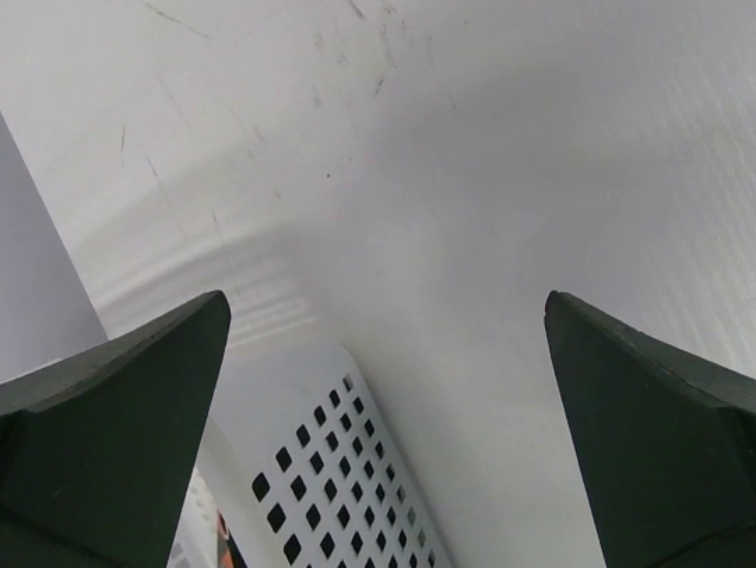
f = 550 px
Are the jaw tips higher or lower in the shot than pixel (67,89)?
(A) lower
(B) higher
(A)
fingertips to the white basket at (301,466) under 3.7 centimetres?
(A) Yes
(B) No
(B)
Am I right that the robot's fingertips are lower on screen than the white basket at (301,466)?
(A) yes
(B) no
(B)
